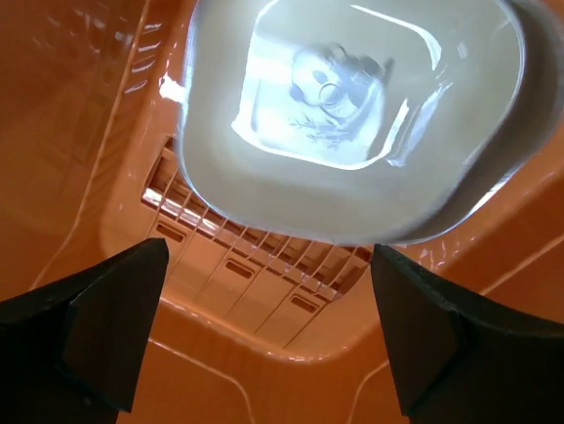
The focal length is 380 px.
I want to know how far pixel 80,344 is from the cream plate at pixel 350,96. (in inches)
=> Approximately 7.3 inches.
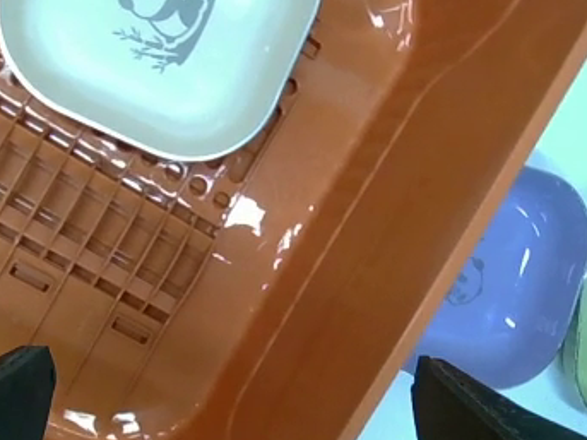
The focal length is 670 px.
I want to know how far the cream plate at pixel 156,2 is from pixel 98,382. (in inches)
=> Approximately 8.3 inches.
